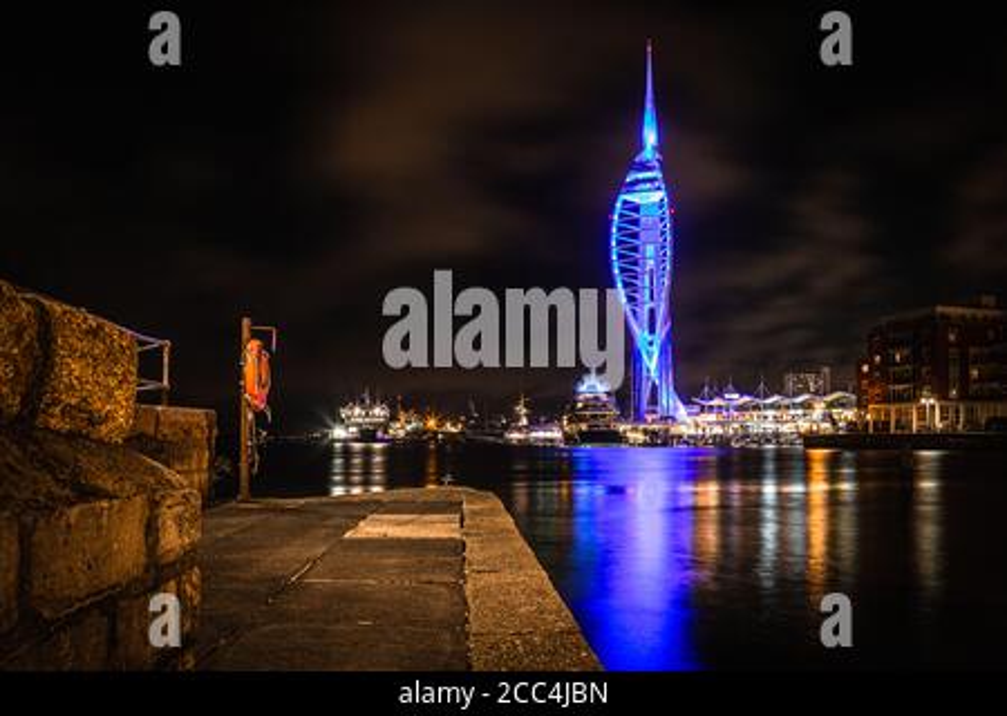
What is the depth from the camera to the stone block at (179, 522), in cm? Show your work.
Edge pixels: (179, 490), (174, 560)
Actual size across the view ≈ 34.7 cm
Size in pixels = √((179 - 174)² + (560 - 490)²) = 70 px
Focal length ≈ 900 px
Distance = focal length · actual size / size in pixels = 900 · 34.7 / 70 = 446.1 cm
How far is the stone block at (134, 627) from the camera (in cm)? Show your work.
Edge pixels: (127, 597), (134, 670)
Actual size across the view ≈ 32.3 cm
Size in pixels = √((134 - 127)² + (670 - 597)²) = 73 px
Distance = focal length · actual size / size in pixels = 900 · 32.3 / 73 = 398.2 cm
